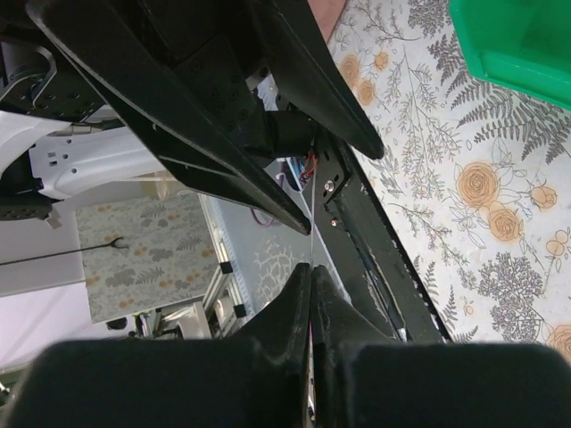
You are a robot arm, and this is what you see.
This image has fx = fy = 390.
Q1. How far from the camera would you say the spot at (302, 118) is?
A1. 50.7cm or so.

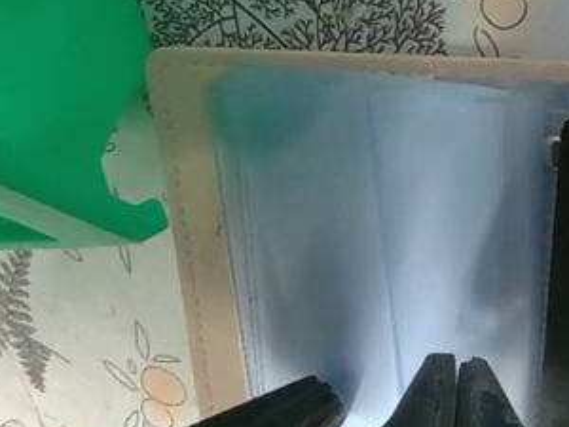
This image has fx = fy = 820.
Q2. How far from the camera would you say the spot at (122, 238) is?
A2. 15.3cm or so.

